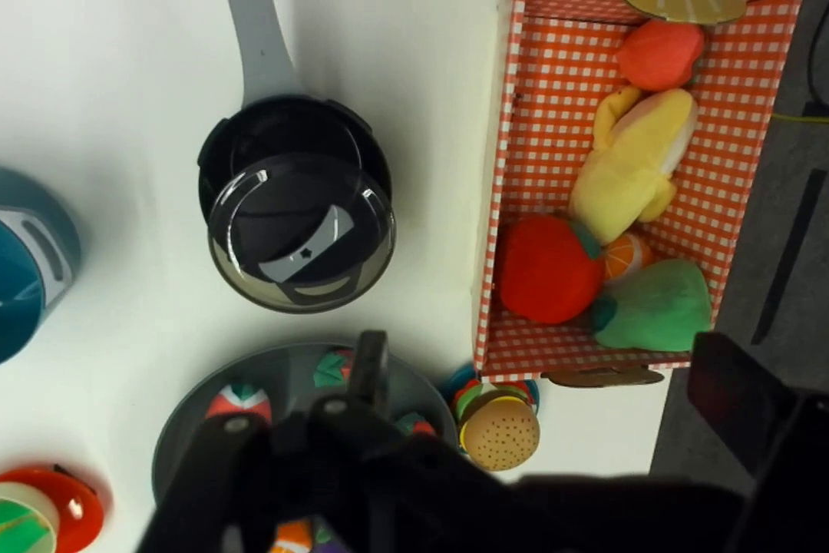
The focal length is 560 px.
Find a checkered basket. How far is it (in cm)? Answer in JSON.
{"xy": [566, 33], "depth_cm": 40.2}
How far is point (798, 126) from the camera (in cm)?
144.9
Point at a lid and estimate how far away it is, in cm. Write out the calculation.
Pixel: (300, 225)
Edges: (209, 232), (394, 232)
Size in the image = 394 - 209 = 185 px
Physical size: about 10.9 cm
Distance from the camera = focal length * physical size / size in the image = 560 * 10.9 / 185 = 33.0 cm
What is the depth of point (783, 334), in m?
1.710
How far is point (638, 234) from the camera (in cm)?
47.4
